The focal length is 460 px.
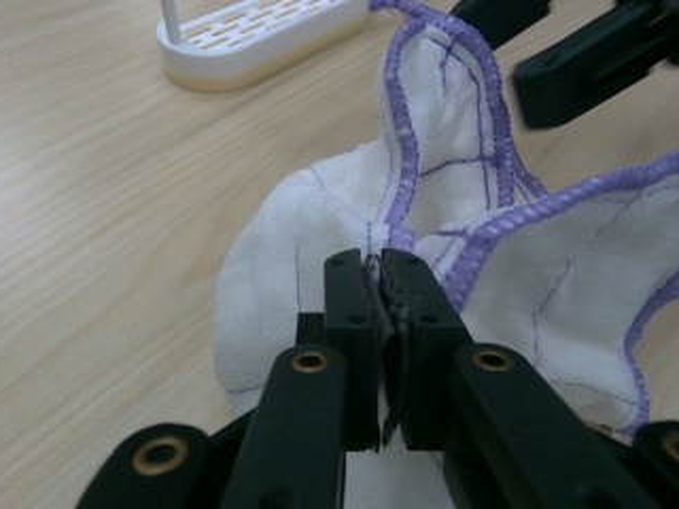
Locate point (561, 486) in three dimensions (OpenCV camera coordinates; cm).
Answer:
(2.3, 2.4, 4.7)

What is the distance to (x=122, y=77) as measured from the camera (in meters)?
0.29

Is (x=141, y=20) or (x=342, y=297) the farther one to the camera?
(x=141, y=20)

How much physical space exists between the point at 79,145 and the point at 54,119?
0.03 metres

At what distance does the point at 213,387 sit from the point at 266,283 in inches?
1.87

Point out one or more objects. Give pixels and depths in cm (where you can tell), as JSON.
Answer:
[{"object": "white cloth", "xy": [310, 255]}, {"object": "purple-stitched hem", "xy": [402, 128], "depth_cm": 15.1}]

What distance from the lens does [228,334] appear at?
16.3cm

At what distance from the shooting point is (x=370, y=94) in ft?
0.96

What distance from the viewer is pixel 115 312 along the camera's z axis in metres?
0.19

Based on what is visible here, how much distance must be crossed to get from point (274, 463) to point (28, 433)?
14.9 cm

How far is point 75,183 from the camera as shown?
23.0cm

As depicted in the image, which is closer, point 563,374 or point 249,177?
point 563,374

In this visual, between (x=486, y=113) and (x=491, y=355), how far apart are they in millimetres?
112

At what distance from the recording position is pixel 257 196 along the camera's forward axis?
0.23 m

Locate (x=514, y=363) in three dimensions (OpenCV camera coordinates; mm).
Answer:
(27, 17, 70)

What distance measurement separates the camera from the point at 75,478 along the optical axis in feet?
0.49

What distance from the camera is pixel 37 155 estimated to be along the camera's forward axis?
24.0 cm

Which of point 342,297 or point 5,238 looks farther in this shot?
point 5,238
